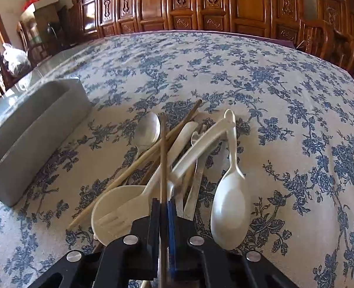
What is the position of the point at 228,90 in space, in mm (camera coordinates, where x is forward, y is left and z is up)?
(258, -77, 81)

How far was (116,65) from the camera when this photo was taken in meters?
0.39

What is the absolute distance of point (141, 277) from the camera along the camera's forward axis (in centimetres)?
6.1

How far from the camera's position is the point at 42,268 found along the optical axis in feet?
0.34

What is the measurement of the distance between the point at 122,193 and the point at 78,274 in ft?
0.30

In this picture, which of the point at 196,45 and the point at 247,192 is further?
the point at 196,45

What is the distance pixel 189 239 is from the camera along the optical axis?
7.8 cm

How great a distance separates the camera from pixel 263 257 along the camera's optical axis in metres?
0.06

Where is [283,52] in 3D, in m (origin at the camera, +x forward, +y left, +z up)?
(0.401, -0.305, 0.265)

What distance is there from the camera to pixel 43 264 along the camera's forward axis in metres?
0.10

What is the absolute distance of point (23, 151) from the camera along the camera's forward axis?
6.15 inches

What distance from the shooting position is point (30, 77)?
0.58 m

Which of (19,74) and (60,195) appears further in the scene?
(19,74)

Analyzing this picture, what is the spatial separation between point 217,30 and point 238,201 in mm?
1231

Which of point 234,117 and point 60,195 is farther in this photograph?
point 234,117

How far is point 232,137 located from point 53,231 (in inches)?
7.94

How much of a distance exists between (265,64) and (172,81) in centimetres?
21.5

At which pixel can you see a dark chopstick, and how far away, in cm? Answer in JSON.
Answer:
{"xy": [163, 153], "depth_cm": 16.3}
